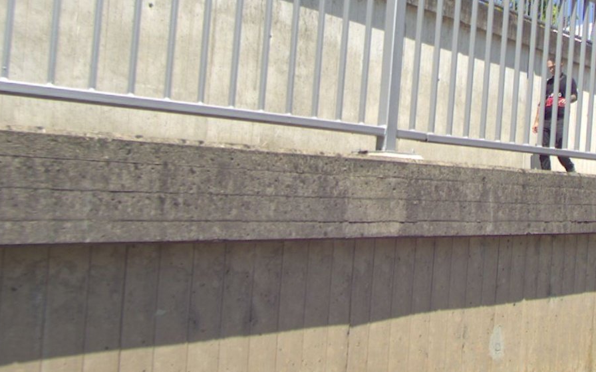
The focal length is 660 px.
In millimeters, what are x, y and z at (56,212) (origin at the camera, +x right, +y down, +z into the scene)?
(-720, 79, 2086)

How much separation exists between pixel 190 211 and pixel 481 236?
1674 mm

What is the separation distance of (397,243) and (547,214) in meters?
1.04

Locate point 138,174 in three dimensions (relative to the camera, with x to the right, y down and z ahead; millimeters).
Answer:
(-514, -37, 2226)

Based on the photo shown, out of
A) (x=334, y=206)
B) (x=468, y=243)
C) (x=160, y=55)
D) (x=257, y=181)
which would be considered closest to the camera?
(x=257, y=181)

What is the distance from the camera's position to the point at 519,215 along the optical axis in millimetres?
3338

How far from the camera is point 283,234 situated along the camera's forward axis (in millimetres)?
2527

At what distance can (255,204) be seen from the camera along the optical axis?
246 cm

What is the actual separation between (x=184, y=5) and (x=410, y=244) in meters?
1.43

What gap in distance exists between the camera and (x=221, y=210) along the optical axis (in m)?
2.39

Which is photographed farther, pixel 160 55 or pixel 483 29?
pixel 160 55

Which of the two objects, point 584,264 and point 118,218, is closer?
point 118,218

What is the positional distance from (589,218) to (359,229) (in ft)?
5.79

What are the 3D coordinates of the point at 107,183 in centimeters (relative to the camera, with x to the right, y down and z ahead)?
(-60, -1, 218)

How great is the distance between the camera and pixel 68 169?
6.90 ft

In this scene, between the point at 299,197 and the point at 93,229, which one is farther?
the point at 299,197

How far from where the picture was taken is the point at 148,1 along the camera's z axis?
7.75 ft

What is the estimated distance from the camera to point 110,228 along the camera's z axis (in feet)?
7.10

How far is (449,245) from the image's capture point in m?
3.21

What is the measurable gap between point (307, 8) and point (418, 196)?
93 cm

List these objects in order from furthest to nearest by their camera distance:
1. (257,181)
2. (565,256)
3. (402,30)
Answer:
(565,256), (402,30), (257,181)

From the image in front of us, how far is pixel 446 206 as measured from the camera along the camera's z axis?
3.05m

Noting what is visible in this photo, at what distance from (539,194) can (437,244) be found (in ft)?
2.43
